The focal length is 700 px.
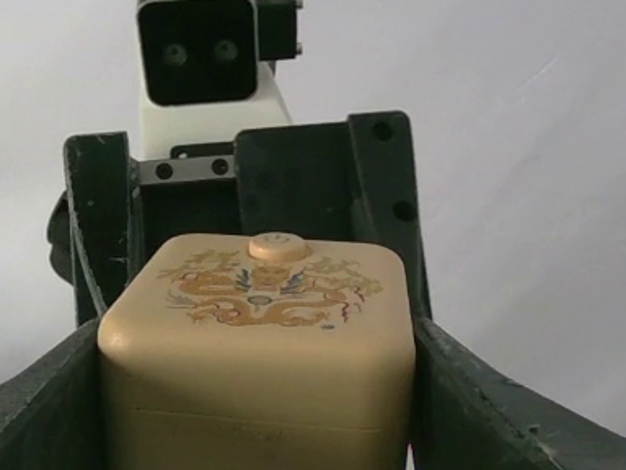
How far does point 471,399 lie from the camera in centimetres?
10.1

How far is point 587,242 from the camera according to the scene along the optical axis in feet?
2.409

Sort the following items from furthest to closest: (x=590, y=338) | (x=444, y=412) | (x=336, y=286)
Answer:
(x=590, y=338) > (x=336, y=286) > (x=444, y=412)

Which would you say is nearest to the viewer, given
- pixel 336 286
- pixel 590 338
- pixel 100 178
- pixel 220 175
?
pixel 336 286

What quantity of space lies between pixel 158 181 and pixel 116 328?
0.136 meters

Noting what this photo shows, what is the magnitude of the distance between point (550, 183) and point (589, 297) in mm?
131

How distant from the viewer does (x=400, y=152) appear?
0.780 feet

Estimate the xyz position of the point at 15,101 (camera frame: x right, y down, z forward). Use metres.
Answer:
(-0.320, -0.142, 0.732)

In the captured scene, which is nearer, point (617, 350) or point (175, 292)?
point (175, 292)

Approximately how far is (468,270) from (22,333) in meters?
0.522

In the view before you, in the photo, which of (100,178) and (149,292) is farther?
(100,178)

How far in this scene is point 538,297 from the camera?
0.754 meters

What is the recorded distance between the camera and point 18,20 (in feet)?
2.320

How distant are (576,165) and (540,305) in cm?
15.1

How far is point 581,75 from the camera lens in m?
0.687

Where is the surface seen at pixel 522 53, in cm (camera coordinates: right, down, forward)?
(19.7, -17.2, 68.4)

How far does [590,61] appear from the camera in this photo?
68.3cm

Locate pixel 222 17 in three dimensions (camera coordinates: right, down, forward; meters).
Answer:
(-0.033, -0.077, 0.248)

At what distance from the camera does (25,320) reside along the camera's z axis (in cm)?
80.9

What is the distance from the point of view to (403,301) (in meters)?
0.136

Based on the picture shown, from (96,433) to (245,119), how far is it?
16.7cm

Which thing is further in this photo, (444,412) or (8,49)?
(8,49)
